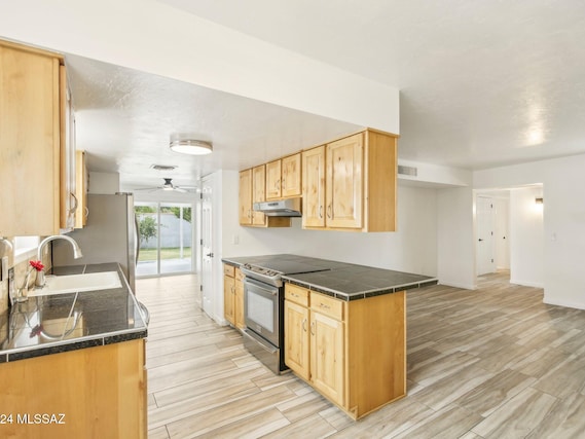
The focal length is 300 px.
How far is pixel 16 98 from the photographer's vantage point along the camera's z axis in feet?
4.01

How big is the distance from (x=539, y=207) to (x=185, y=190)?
815 centimetres

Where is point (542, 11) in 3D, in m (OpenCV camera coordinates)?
(1.21, -1.00, 1.40)

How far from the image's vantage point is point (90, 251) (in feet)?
12.9

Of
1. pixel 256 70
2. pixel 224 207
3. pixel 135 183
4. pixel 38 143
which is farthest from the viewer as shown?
pixel 135 183

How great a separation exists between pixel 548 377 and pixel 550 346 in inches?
34.5

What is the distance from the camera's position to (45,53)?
1.27m

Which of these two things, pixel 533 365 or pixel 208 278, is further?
pixel 208 278

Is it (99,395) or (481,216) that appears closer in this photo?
(99,395)

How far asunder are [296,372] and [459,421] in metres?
1.29

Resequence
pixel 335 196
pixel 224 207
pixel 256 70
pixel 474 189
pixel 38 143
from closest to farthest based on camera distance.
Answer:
pixel 38 143
pixel 256 70
pixel 335 196
pixel 224 207
pixel 474 189

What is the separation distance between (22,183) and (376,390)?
2.46 metres

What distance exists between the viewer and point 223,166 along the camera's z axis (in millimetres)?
4064

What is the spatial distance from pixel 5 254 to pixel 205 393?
174 cm

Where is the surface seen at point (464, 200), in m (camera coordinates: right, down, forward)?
(3.64, -0.39, 6.22)

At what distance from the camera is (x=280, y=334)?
282 centimetres

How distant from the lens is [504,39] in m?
1.63

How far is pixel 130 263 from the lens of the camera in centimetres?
412

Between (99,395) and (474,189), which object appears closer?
(99,395)

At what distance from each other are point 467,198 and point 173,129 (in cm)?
595

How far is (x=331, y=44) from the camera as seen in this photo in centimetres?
170

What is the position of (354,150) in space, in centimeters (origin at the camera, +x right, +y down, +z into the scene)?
(48, -54, 232)

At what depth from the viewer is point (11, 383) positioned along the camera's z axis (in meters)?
1.23
